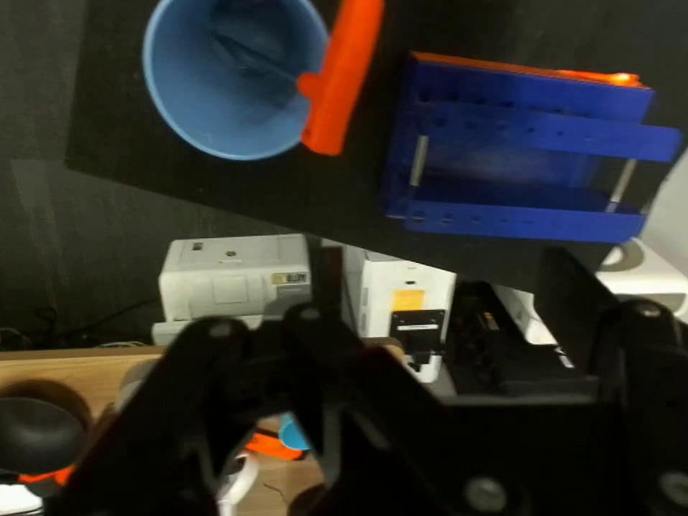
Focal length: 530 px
For this photo, is pixel column 11, row 386 or the cup near column 173, row 101 closer to the camera? Reply in plain English. The cup near column 173, row 101, by the look of it.
If you stretched a string from pixel column 588, row 48 straight to pixel column 433, row 241, how long would it be? Give it in centimetres. Tell me briefly. About 19.9 cm.
Pixel column 196, row 405 vs pixel column 15, row 370, which is nearer the lens? Answer in a sentence. Pixel column 196, row 405 sits closer.
Depth to pixel column 676, row 440, please. Give it in centimetres. Answer in a sentence. Pixel column 676, row 440 sits about 7.3 cm away.
If you measured from the camera, would pixel column 588, row 48 or pixel column 433, row 241 be closer? Answer in a sentence. That would be pixel column 588, row 48.
How far is pixel column 71, row 314 from me, looking through this camera? Give it in centimetres. Answer in a sentence. It's roughly 155.5 cm from the lens.
Quick check: how far is the cup near column 173, row 101 from pixel column 71, row 314? Give it in centimetres. Tell me briefly. Close to 147.8 cm.
Please determine how far apart pixel column 676, row 440 and pixel column 196, row 405 are. Give it in centimetres. Tell me briefly. 7.5 cm or so.
